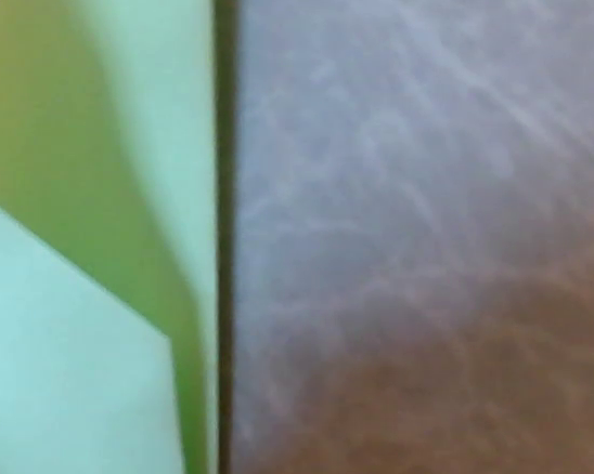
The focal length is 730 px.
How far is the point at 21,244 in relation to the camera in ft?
0.301

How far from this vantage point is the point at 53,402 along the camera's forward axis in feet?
0.312

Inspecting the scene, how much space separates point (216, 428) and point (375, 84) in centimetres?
4.3

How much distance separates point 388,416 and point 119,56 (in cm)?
4.9

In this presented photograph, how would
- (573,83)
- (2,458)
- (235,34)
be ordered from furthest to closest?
(2,458)
(235,34)
(573,83)

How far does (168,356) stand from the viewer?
0.271 ft

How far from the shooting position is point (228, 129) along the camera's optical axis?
7.6 cm

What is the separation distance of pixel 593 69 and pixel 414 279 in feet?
0.081

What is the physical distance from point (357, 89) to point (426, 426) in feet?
0.104

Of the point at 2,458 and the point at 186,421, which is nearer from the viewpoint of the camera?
the point at 186,421

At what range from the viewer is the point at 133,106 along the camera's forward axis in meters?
0.080

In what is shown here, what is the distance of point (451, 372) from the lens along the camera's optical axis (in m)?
0.064

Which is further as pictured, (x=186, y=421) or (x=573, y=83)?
(x=186, y=421)

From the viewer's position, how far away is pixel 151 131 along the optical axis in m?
0.079

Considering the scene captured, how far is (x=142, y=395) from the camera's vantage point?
8.6 centimetres

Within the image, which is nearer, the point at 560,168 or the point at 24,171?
the point at 560,168

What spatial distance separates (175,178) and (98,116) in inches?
0.52

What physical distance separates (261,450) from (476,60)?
4.8cm

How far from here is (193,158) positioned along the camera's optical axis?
0.077 meters

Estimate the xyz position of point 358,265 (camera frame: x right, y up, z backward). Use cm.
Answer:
(0.6, -0.3, -6.9)

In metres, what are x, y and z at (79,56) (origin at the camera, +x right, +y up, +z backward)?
(-0.026, 0.022, -0.083)

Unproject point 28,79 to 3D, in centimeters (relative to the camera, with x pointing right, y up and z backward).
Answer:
(-3.4, 2.1, -8.8)

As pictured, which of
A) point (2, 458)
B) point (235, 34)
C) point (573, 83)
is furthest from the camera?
point (2, 458)
